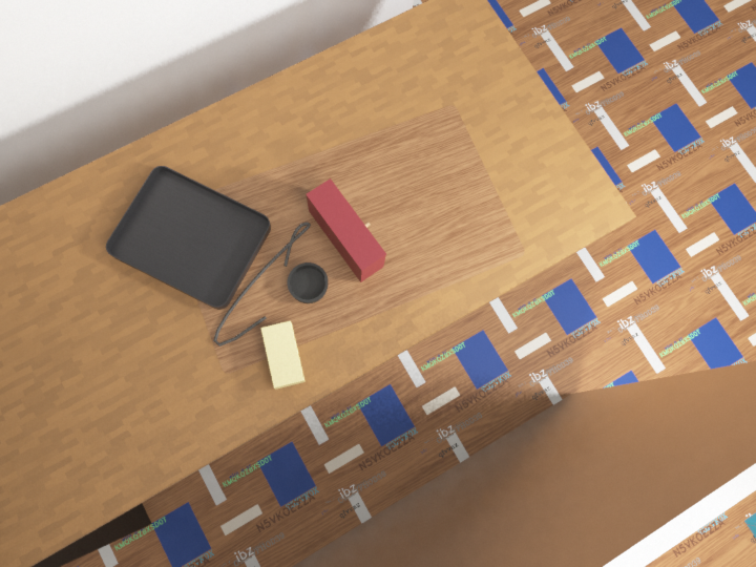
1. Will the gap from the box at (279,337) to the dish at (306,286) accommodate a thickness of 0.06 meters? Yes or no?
no
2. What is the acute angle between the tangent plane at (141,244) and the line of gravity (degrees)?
90 degrees
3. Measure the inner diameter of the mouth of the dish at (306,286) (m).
0.06 meters
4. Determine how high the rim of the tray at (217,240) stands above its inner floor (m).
0.02 meters
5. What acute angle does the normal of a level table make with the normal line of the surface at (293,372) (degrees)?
0 degrees
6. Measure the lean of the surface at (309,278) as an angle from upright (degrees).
90 degrees
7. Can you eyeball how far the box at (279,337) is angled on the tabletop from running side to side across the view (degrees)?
76 degrees
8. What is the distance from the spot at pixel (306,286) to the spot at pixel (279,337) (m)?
0.10 meters
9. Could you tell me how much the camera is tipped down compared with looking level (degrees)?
76 degrees
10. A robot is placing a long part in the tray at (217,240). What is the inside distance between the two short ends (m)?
0.22 meters
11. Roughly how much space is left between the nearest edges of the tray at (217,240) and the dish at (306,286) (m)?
0.07 meters
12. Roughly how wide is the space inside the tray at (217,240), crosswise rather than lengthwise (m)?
0.17 meters
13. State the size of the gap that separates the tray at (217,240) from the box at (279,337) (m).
0.07 meters
